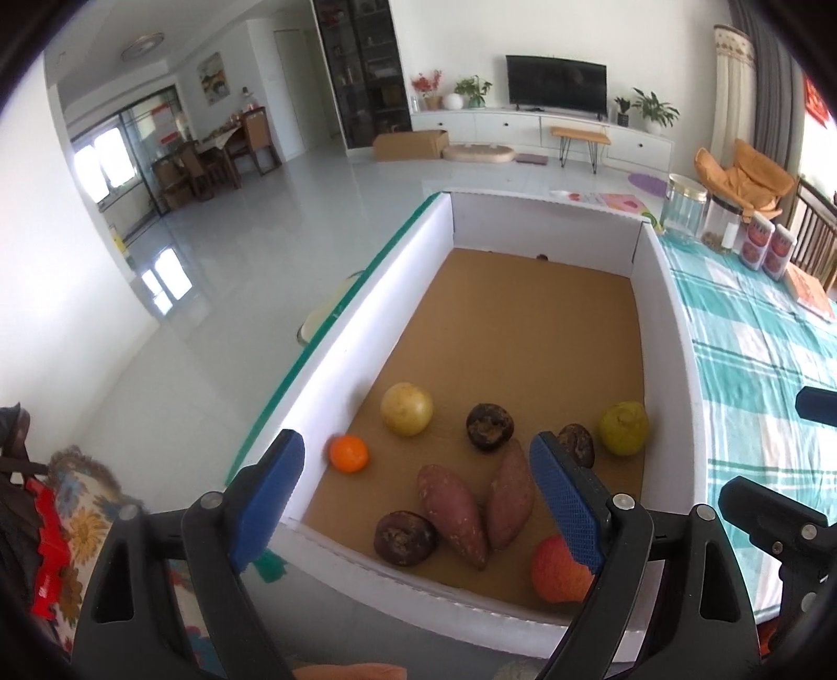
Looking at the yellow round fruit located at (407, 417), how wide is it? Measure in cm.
approximately 4.7 cm
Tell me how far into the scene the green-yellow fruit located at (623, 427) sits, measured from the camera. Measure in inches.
approximately 8.7 in
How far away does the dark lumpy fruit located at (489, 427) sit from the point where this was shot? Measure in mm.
approximately 264 mm
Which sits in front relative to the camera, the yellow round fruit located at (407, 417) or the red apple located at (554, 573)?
the red apple
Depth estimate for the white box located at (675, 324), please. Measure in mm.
approximately 222 mm
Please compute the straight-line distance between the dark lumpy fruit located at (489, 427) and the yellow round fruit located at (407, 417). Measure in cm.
approximately 7.1 cm
